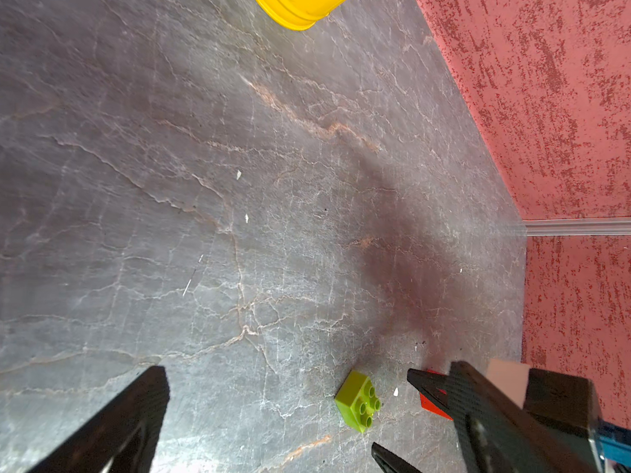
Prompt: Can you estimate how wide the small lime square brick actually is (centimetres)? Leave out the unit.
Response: 3.9

